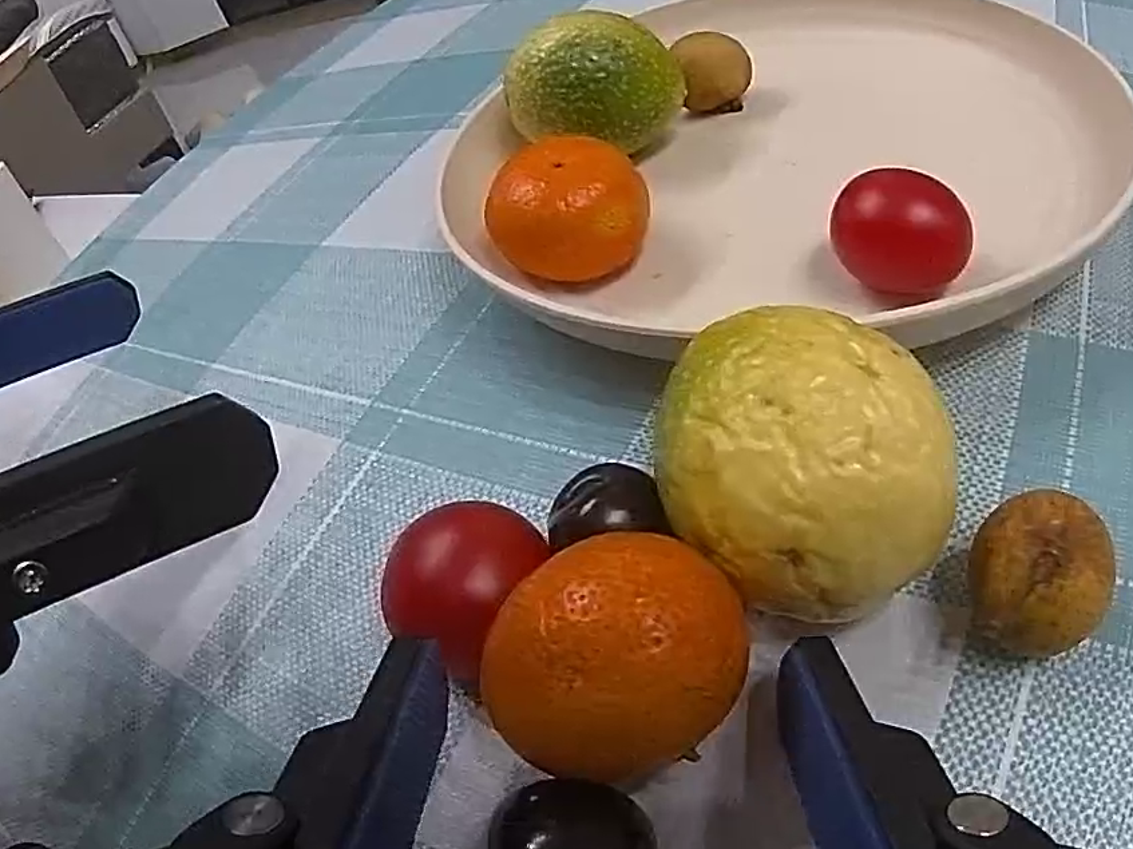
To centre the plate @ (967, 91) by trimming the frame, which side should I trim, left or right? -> left
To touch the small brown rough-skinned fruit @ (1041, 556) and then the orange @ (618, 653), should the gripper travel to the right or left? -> left
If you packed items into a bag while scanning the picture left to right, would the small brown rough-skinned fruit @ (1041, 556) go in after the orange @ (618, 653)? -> yes
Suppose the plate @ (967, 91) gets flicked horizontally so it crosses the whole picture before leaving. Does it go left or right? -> left
